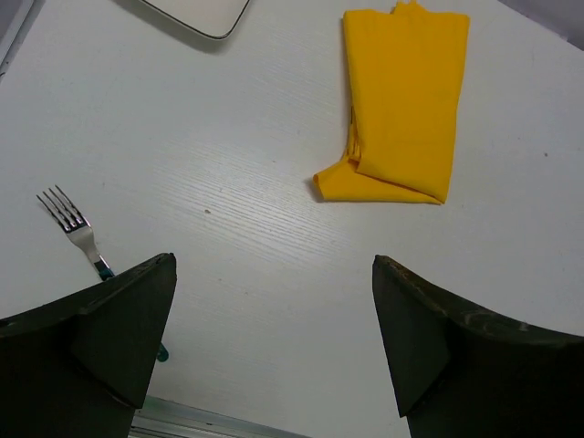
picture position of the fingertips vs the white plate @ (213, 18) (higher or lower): Lower
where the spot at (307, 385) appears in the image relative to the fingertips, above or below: Below
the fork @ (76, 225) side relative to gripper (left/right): Left
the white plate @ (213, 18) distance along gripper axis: 14.8 inches
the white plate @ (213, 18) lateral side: Left
